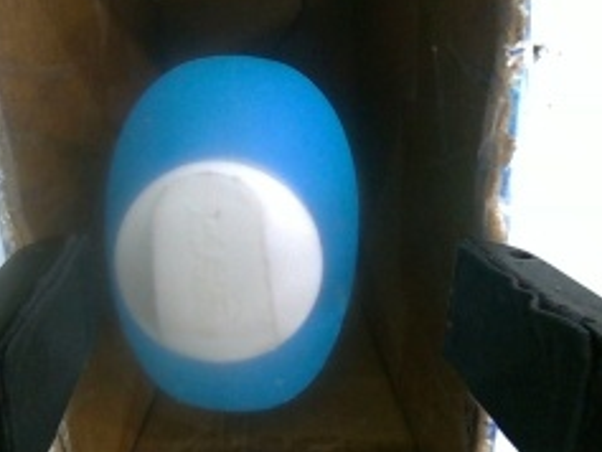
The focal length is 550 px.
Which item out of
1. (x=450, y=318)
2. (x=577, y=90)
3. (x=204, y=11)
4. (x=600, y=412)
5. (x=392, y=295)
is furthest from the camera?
(x=577, y=90)

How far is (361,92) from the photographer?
0.237m

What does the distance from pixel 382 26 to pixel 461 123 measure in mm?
86

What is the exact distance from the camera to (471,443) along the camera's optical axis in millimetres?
122

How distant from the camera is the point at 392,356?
0.193m

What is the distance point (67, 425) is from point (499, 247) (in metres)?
0.102

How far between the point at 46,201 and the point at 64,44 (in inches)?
1.76

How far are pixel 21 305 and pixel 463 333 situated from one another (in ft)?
0.227

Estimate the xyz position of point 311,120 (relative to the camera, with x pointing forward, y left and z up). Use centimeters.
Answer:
(10.3, -0.1, 1.9)

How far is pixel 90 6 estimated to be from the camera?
0.515ft

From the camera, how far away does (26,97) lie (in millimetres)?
115

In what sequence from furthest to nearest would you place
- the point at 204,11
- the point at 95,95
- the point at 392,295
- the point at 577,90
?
the point at 577,90 > the point at 204,11 > the point at 392,295 > the point at 95,95

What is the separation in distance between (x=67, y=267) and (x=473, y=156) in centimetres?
8.1

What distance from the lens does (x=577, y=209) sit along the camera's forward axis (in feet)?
0.950

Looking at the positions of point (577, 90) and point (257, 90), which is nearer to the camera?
point (257, 90)

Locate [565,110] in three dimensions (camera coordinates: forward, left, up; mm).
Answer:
(278, -120, 53)

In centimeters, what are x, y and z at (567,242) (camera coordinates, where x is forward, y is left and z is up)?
(29.3, -12.8, -0.8)

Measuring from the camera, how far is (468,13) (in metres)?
0.119

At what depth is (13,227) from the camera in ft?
0.356

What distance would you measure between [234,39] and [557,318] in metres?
0.213

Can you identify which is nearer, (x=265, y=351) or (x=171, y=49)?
(x=265, y=351)

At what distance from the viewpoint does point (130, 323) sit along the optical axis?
89 mm
